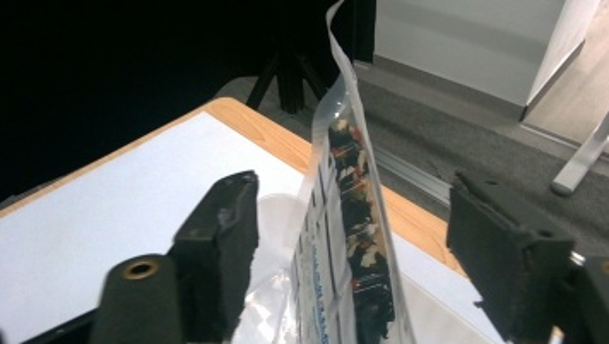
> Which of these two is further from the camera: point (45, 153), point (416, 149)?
Point (416, 149).
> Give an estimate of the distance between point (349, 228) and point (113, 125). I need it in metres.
roughly 1.27m
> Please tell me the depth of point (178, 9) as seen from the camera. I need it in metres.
1.20m, roughly.
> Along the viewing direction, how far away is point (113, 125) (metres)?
It's 1.24m away.
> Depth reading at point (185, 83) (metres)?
Roughly 1.36m from the viewpoint.
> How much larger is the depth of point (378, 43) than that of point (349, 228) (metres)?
Roughly 1.70m farther from the camera.
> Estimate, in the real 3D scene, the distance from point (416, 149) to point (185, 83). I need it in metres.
It comes to 0.91m.
